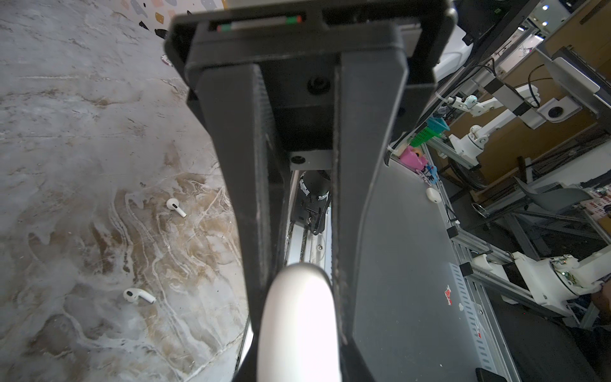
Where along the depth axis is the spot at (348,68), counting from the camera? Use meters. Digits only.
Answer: 0.064
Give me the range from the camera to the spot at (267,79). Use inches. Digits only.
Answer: 2.9
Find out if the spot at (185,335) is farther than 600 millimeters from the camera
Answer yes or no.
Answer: no
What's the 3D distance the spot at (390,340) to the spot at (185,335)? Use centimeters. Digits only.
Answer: 32.3
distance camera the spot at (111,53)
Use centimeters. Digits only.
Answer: 42.8
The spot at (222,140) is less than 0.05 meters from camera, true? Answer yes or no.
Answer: no
